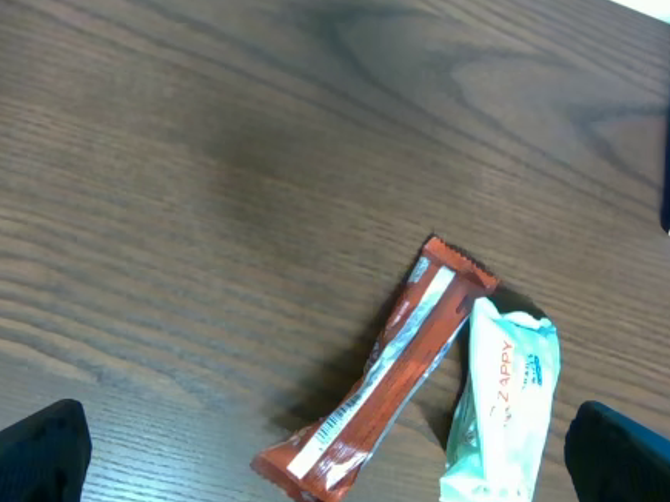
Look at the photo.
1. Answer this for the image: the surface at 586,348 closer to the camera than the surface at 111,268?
No
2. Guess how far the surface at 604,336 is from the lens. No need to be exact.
Its depth is about 34 cm.
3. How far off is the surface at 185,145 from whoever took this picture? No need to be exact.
Roughly 30 cm from the viewpoint.
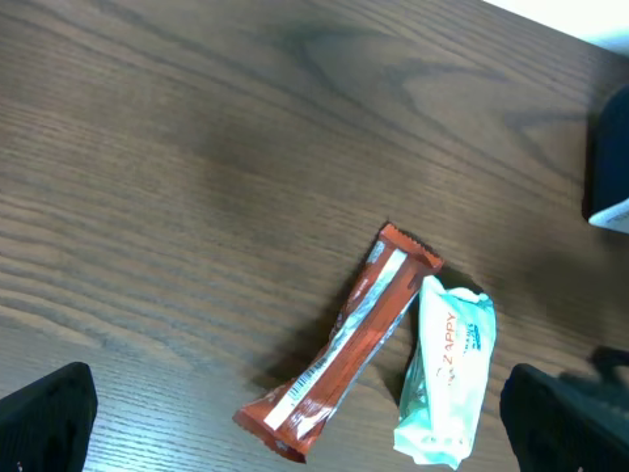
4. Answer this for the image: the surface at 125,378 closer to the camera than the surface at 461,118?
Yes
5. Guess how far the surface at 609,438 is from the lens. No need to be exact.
Its depth is about 6 cm.
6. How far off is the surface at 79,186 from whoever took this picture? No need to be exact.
Roughly 28 cm from the viewpoint.
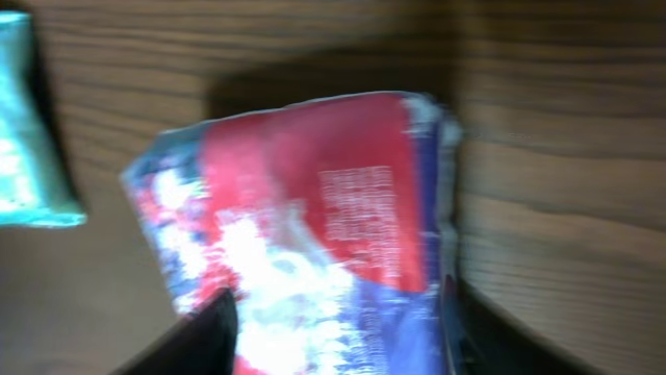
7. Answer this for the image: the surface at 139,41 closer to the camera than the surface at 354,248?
No
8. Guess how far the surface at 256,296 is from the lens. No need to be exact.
Its depth is about 12 cm.
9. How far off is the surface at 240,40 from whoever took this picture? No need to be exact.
Roughly 16 cm from the viewpoint.
